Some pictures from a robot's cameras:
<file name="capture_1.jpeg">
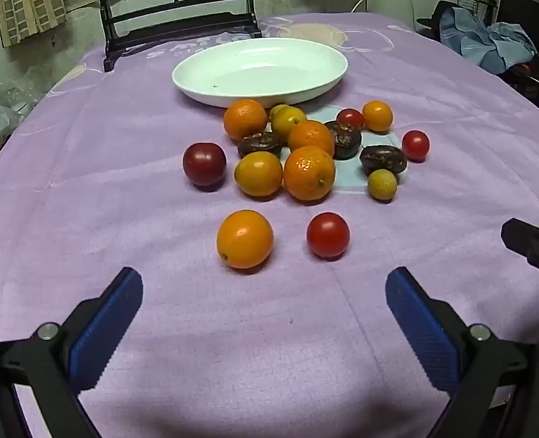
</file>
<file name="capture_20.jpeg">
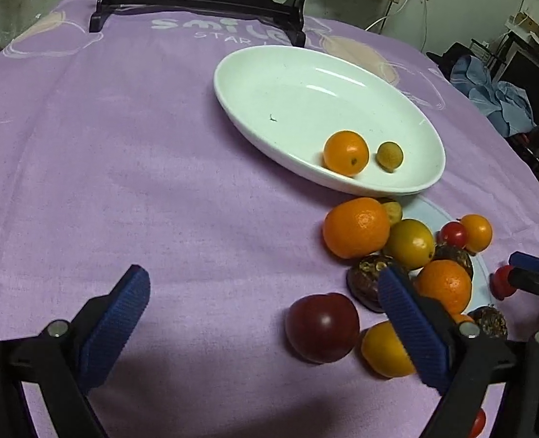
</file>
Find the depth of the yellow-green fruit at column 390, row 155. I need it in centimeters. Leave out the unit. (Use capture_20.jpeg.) 26.5
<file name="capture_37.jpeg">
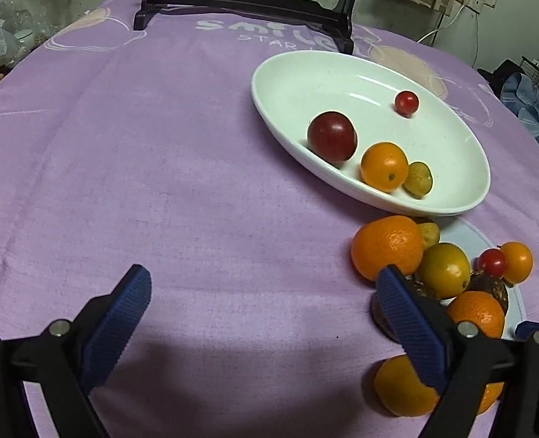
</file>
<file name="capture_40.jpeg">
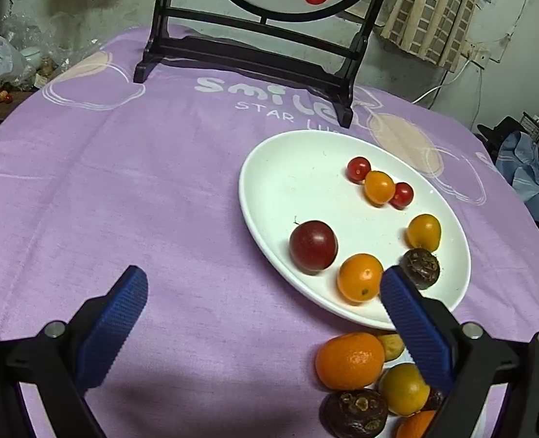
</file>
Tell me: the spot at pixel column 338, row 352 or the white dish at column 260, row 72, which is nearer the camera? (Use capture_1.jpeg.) spot at pixel column 338, row 352
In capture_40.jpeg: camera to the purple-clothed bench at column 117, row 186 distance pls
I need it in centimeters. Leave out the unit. 24.2
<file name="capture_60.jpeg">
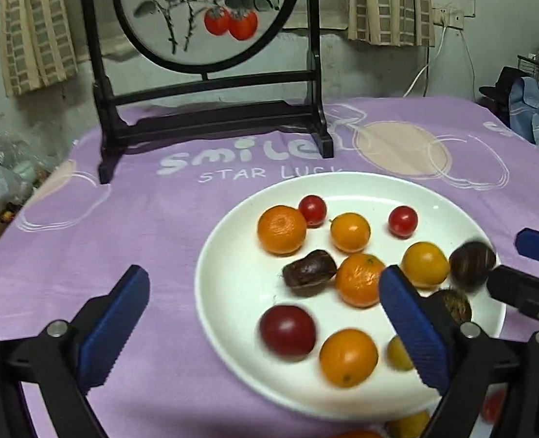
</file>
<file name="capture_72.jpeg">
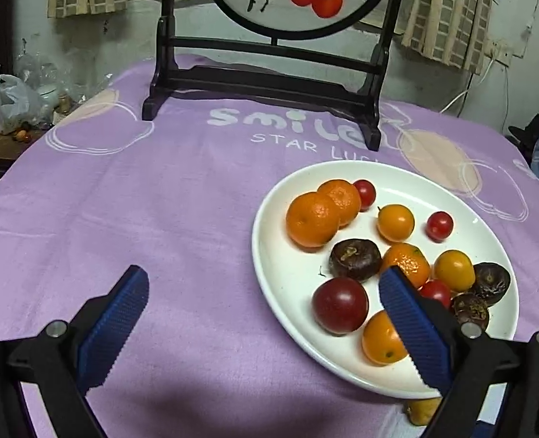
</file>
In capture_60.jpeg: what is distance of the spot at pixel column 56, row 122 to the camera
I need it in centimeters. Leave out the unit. 95.3
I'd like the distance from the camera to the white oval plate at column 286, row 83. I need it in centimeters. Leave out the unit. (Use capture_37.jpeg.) 28.8
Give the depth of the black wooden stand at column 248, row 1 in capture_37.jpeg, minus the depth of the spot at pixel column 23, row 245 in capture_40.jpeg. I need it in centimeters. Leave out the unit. 23.4
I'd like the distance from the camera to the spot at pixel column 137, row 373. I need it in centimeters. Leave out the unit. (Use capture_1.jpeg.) 14.7
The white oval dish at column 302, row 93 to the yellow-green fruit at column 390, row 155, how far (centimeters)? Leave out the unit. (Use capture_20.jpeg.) 13.0
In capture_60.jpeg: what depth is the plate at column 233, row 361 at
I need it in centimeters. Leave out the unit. 16.7
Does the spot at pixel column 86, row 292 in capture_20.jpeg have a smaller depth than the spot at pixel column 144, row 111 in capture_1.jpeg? Yep.
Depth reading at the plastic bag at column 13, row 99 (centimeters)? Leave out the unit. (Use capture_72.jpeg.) 65.4
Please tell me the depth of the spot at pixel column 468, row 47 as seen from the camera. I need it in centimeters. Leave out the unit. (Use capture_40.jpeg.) 91.4
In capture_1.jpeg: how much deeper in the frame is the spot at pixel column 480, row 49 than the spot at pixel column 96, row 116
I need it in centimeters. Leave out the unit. 46.7
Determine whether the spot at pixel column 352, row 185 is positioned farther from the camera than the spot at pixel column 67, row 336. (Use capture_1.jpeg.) Yep.
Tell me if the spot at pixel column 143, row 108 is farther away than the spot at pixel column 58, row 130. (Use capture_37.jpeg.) Yep.
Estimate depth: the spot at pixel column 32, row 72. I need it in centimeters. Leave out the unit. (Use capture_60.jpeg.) 64.4
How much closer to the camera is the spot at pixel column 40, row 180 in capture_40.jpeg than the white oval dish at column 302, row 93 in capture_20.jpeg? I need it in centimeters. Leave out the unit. 11.4
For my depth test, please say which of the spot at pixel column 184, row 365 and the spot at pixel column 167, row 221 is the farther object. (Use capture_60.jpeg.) spot at pixel column 167, row 221
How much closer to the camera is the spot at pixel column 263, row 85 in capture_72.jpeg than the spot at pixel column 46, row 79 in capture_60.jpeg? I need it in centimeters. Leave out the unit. 30.3
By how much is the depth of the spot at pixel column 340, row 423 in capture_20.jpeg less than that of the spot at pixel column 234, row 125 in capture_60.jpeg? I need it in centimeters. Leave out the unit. 32.1
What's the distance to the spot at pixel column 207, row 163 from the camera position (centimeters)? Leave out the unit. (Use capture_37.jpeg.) 21.1
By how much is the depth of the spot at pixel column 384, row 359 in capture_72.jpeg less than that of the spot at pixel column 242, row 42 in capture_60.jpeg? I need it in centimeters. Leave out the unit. 19.1
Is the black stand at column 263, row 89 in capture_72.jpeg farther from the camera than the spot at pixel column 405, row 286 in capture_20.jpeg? Yep.
